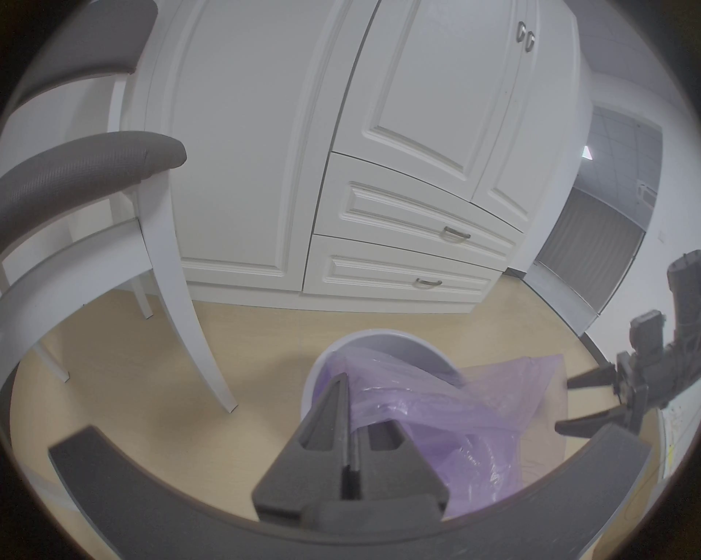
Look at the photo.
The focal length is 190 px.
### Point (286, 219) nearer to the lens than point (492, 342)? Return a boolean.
true

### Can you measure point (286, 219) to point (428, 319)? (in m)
~0.624 meters

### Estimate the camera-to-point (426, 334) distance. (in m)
~0.642 meters

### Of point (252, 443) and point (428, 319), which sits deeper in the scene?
point (428, 319)

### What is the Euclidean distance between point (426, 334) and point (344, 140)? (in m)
~0.638 meters

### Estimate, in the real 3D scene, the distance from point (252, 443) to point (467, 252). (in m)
~0.762 meters

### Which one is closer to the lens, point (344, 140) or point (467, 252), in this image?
point (344, 140)

